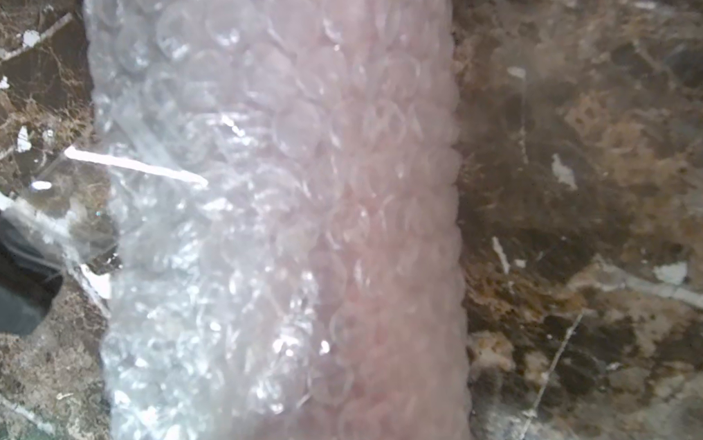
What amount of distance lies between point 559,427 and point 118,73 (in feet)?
0.459

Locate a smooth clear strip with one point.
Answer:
(68, 220)

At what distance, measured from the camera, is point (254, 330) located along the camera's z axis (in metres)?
0.089

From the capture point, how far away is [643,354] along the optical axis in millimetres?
126

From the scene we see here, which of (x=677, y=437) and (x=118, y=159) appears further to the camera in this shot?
(x=677, y=437)

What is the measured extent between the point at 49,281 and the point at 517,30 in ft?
0.455

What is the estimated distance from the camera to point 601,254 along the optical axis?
128 mm

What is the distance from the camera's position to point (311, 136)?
8.6 centimetres

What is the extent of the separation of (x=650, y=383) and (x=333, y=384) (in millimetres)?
92

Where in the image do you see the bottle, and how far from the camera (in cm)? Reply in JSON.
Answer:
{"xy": [370, 313], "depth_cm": 8.9}

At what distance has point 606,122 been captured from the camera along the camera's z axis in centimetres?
12.6

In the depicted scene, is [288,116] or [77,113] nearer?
[288,116]

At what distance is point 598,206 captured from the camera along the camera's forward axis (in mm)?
127

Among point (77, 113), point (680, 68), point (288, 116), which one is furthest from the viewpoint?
point (77, 113)

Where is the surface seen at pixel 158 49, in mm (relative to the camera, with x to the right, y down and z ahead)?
(-37, -30, 88)

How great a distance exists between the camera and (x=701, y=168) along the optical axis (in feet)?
0.392

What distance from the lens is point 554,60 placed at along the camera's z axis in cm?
12.9

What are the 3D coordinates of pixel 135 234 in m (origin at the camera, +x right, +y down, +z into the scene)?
(-0.044, 0.003, 0.094)

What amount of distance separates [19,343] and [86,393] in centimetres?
4.2
